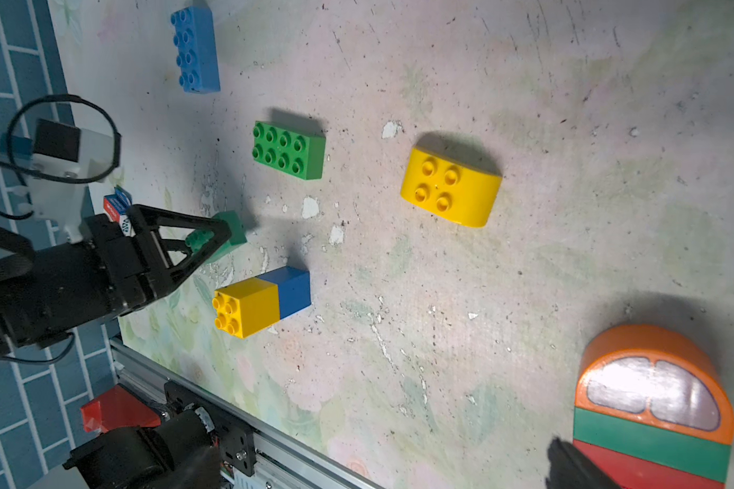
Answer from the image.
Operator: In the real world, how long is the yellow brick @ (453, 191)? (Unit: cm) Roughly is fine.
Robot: 6
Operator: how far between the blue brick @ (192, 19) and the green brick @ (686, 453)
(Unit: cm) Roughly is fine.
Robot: 45
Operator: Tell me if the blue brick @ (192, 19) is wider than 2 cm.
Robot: Yes.
